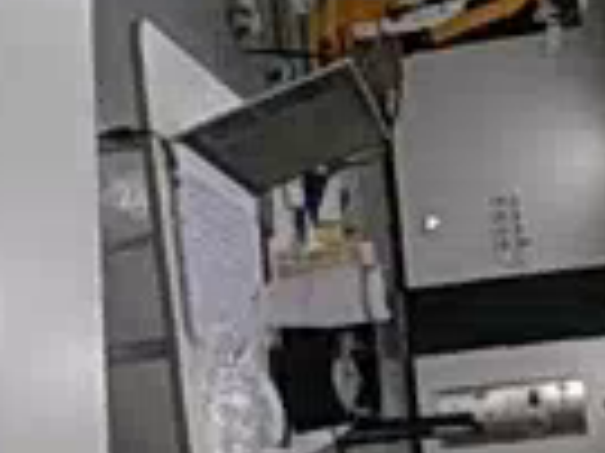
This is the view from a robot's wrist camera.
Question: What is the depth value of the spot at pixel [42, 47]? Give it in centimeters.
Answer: The spot at pixel [42, 47] is at a depth of 62cm.

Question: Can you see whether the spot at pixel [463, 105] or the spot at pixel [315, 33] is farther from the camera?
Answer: Between the spot at pixel [315, 33] and the spot at pixel [463, 105], the one that lies farther from the camera is the spot at pixel [463, 105].

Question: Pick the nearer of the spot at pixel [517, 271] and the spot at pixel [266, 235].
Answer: Of the spot at pixel [517, 271] and the spot at pixel [266, 235], the shallower in depth is the spot at pixel [266, 235].

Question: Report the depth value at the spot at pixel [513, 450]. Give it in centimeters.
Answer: The distance between the camera and the spot at pixel [513, 450] comes out to 964cm.

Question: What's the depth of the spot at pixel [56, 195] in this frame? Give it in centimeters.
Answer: Looking through the camera, the spot at pixel [56, 195] is about 61cm away.

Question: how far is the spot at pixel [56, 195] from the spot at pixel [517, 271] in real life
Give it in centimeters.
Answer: The 3D distance between the spot at pixel [517, 271] and the spot at pixel [56, 195] comes to 923cm.

